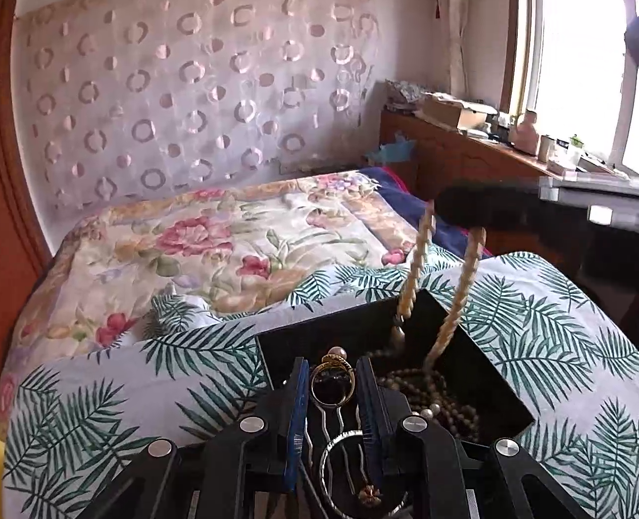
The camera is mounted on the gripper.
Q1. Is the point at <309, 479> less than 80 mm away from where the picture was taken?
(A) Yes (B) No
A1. B

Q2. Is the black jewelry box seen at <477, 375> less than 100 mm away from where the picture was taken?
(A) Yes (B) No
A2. B

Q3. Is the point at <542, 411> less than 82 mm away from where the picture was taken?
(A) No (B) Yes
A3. A

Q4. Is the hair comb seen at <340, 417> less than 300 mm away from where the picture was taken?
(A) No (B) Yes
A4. B

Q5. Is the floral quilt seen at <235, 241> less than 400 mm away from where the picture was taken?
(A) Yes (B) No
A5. B

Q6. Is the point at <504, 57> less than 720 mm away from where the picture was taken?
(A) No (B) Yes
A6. A

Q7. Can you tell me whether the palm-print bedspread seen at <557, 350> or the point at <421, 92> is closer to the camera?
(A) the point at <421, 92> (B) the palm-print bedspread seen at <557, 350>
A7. B

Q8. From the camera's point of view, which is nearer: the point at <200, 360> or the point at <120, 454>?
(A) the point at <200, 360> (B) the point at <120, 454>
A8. B

